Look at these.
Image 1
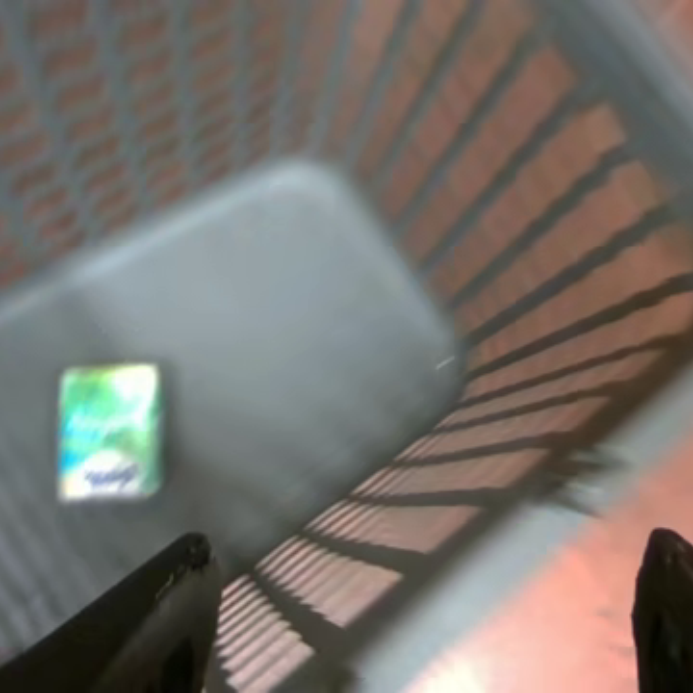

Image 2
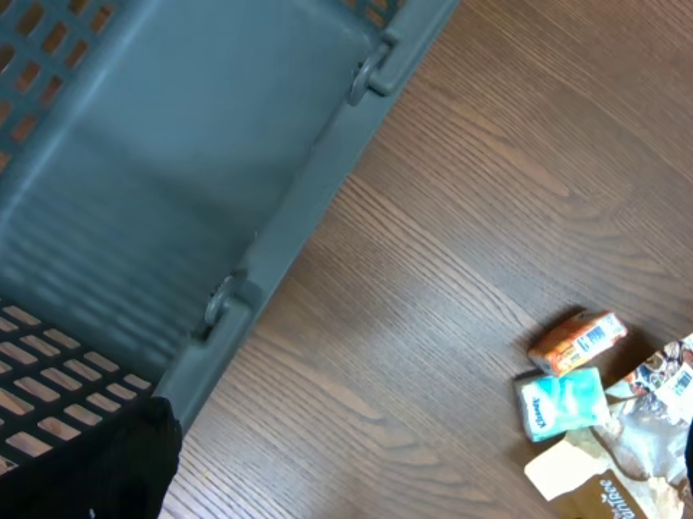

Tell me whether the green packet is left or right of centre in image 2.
Right.

